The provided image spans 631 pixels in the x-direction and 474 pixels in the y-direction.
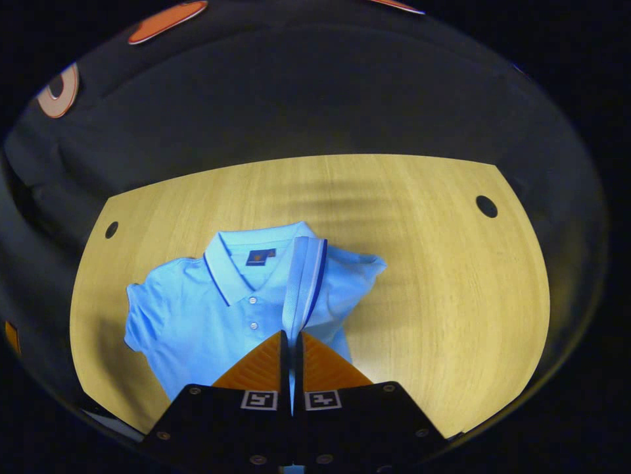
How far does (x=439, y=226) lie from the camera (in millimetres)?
292

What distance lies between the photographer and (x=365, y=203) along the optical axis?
1.057 ft

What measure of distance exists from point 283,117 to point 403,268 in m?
0.317

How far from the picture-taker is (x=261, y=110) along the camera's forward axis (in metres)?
0.274

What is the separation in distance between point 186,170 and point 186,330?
14.98 inches

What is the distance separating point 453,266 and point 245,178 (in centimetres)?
39.5

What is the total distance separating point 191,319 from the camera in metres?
0.232

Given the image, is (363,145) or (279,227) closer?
(279,227)

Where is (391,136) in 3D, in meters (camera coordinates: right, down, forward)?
(0.150, -0.214, 0.341)

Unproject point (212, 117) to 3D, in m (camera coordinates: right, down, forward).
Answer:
(-0.162, -0.230, 0.267)

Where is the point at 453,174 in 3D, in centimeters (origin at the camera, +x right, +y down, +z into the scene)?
(29.4, -14.6, 35.3)

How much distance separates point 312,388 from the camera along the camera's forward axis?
0.233 ft

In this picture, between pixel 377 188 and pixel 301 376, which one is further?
pixel 377 188

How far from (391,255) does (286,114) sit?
0.960 ft

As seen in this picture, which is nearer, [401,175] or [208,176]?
[401,175]

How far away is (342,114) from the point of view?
29.4cm

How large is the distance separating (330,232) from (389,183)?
15.4 cm

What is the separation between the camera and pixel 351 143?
1.191 ft

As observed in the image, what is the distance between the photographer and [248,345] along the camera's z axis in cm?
21.0

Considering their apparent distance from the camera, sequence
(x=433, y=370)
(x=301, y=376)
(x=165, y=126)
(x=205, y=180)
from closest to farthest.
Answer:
(x=301, y=376), (x=433, y=370), (x=165, y=126), (x=205, y=180)

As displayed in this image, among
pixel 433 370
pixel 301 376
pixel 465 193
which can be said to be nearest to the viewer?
pixel 301 376

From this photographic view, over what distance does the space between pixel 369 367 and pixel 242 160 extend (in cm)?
45.5

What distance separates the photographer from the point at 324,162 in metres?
0.382
